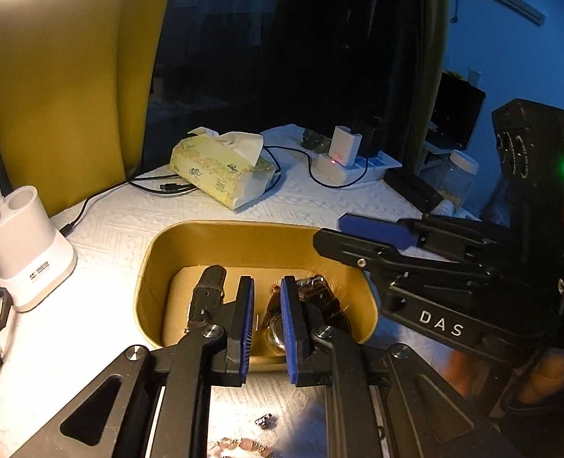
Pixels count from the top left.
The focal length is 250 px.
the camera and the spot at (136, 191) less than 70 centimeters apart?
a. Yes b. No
a
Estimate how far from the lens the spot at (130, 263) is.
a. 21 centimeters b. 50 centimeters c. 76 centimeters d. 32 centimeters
a
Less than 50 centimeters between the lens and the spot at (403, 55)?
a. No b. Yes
a
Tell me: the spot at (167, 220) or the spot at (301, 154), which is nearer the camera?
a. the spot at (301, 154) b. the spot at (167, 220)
b
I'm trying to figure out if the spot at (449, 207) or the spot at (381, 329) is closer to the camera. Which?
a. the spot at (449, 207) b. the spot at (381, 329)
b
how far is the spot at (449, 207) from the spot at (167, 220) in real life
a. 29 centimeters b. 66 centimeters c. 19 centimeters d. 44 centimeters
d
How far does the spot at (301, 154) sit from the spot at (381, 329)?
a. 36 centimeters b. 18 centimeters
a
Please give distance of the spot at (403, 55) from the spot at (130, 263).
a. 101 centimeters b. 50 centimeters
a
